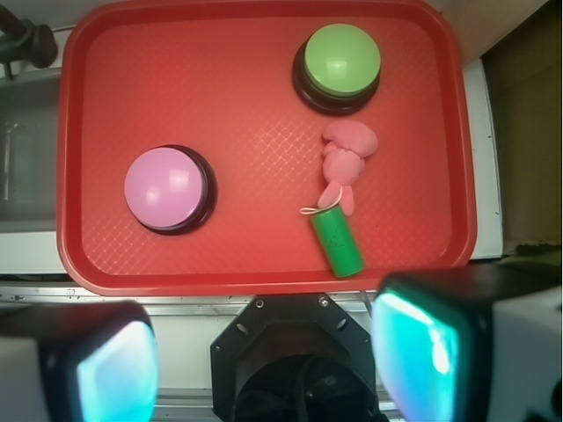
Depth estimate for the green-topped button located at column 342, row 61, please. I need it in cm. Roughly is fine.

26cm.

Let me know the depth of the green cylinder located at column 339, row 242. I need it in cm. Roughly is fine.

26cm.

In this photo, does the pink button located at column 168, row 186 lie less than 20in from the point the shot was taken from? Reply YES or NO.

YES.

